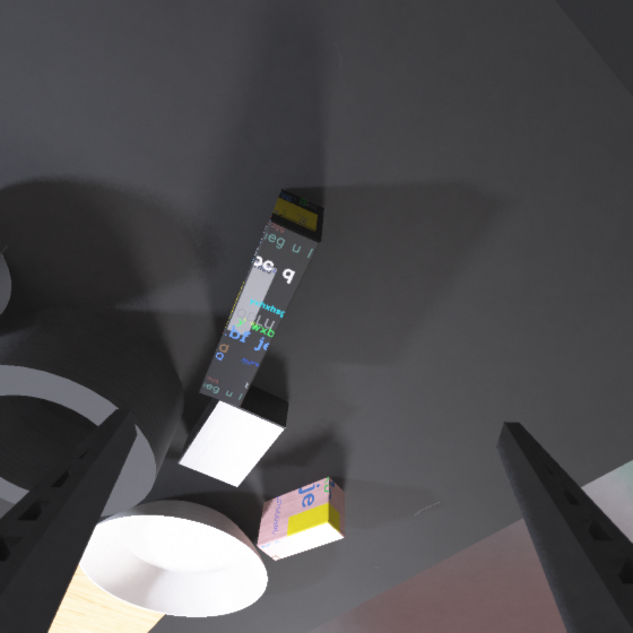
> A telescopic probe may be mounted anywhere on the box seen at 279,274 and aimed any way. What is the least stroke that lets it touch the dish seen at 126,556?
4.8 in
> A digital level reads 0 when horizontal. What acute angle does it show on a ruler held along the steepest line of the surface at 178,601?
54°
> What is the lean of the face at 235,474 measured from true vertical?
90°
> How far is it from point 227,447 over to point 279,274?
5.0 in
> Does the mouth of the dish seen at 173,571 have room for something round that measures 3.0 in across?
Yes
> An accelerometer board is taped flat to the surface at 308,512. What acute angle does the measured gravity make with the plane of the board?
0°
